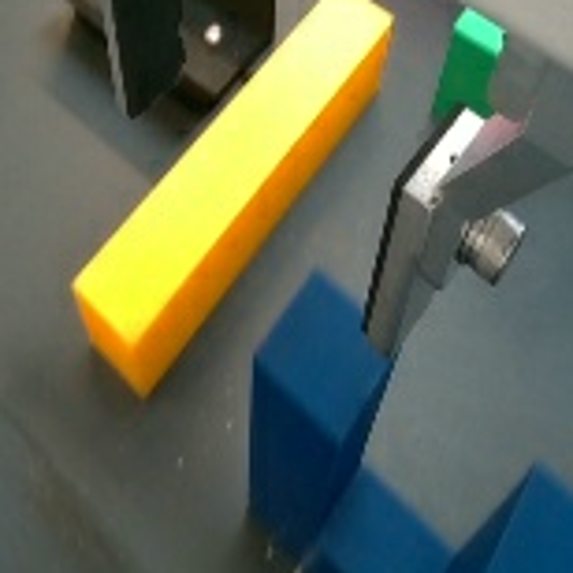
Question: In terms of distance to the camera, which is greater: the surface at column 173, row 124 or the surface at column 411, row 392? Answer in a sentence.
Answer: It would be the surface at column 173, row 124.

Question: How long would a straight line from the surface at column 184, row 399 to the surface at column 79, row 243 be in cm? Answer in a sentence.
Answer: It comes to 8.9 centimeters.

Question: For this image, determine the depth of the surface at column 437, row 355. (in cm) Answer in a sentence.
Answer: Its depth is about 27.9 centimeters.

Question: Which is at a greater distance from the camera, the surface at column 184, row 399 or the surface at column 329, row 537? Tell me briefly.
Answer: The surface at column 184, row 399, by depth.

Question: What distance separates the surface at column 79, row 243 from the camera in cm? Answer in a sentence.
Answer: It's about 29.4 centimeters away.

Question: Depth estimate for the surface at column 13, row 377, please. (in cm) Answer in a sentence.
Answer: I'd say 26.0 centimeters.

